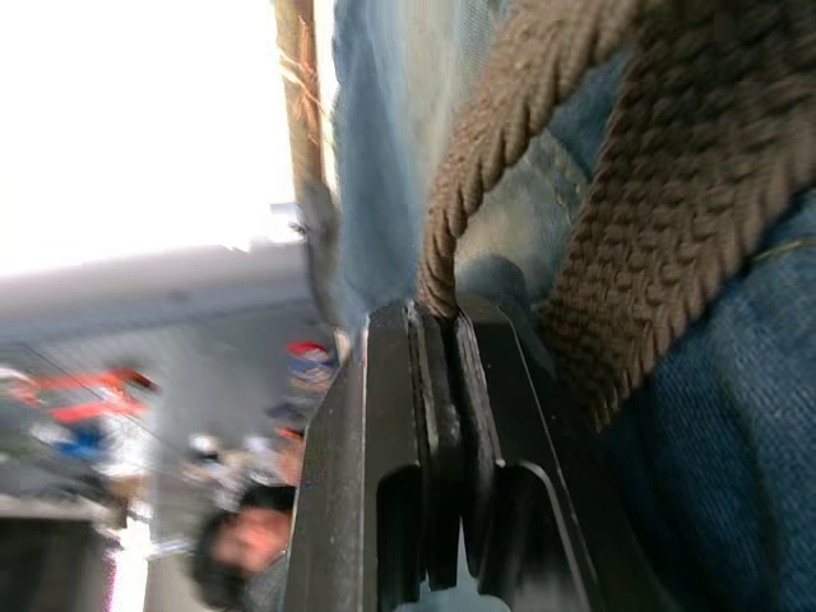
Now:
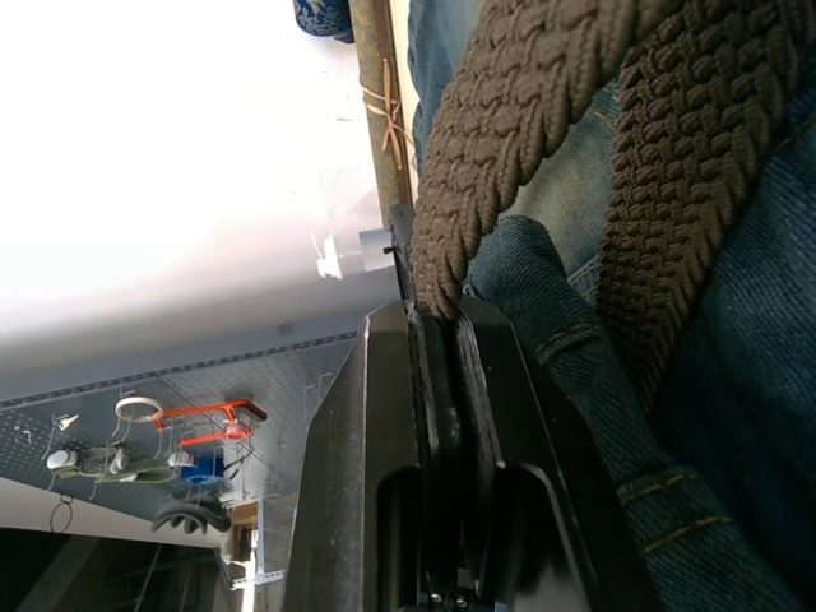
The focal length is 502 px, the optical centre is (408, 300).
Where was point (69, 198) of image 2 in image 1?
out of view
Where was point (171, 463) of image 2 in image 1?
[42, 437]
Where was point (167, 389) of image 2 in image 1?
[39, 359]
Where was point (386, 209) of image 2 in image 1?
[299, 184]
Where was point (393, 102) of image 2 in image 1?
[310, 71]
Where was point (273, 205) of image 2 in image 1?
[170, 164]
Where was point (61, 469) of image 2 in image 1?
out of view
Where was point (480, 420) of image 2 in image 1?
on the gripper
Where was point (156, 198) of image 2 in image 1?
[25, 143]
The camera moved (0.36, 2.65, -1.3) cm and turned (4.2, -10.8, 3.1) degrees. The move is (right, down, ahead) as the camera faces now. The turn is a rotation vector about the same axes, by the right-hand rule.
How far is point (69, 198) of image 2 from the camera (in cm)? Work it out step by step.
Same point in image 1: out of view, so can't triangulate
Depth by eye ≈ 73.6 cm
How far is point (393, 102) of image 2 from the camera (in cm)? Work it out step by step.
Same point in image 1: (310, 71)
Lens distortion: small
Without the rotation = (310, 71) rotated by (-4.2, 10.8, -3.1) degrees = (397, 121)
Parallax in y = 121 - 102 = 19 px
Pixels from centre = 121 - 300 = -179 px
Depth = (focal length · move down - pixels from centre · move ahead) / parallax = (502 · 2.65 - (-179) · (-1.3)) / 19 = (1330.3 - 232.7) / 19 = 1097.6 / 19 = 57.8 cm
